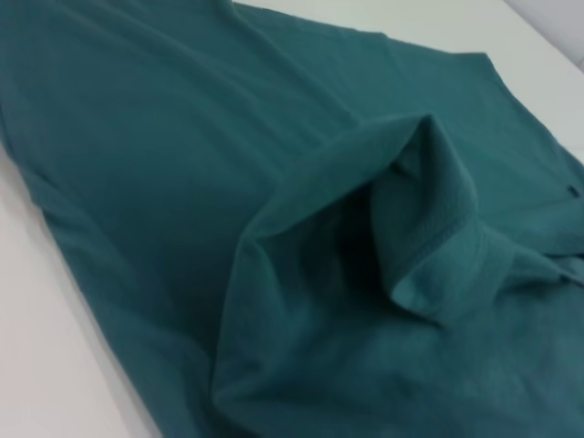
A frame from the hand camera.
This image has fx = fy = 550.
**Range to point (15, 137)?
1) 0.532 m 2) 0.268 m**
2

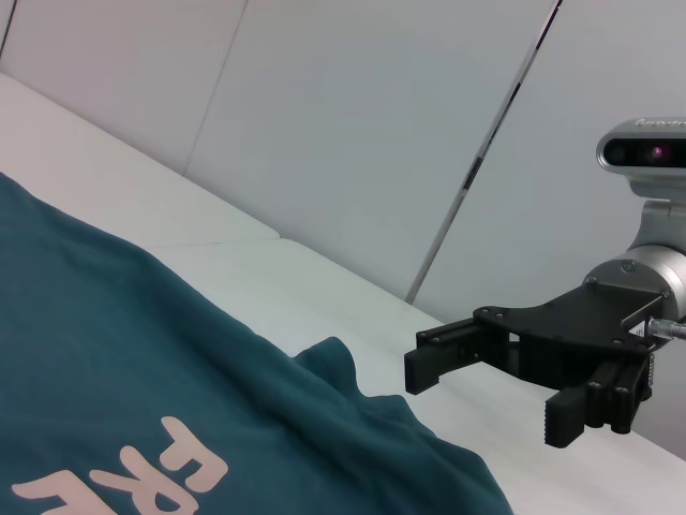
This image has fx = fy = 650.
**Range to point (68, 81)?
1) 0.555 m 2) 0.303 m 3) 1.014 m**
3

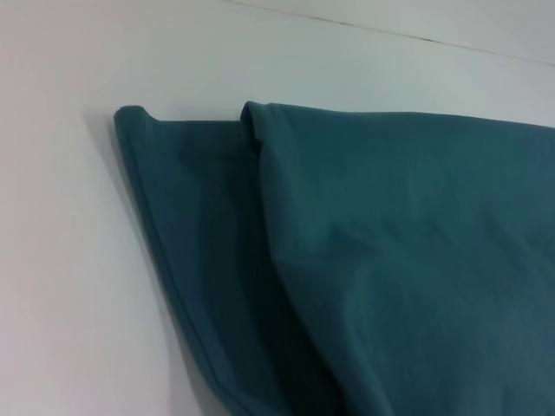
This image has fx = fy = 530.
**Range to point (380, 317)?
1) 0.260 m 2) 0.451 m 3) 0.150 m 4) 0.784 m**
1

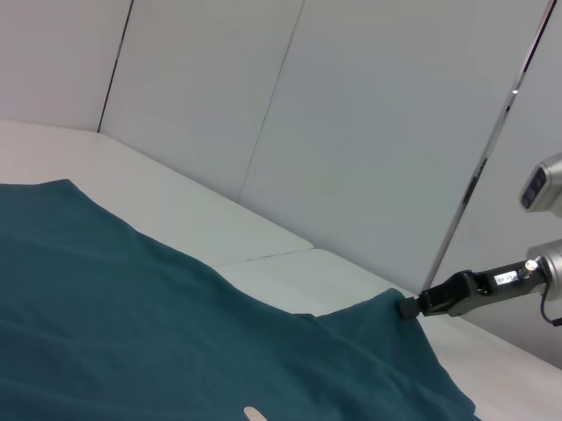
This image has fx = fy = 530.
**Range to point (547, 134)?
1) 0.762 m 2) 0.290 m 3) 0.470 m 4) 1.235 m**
1

